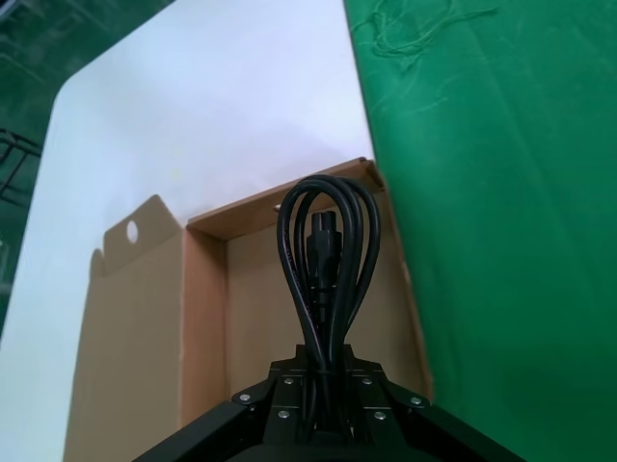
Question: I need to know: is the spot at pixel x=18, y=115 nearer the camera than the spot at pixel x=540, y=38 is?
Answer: no

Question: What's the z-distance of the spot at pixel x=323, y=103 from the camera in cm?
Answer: 33.9 cm

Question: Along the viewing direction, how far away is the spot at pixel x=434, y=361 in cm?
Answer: 24.5 cm

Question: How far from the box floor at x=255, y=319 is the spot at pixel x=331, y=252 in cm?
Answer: 17.9 cm

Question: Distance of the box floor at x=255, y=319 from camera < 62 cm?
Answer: yes

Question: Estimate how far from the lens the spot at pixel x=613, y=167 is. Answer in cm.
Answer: 23.0 cm

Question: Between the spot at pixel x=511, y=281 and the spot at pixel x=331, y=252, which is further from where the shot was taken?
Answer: the spot at pixel x=511, y=281

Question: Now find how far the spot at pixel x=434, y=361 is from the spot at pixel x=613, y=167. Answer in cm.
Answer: 16.4 cm

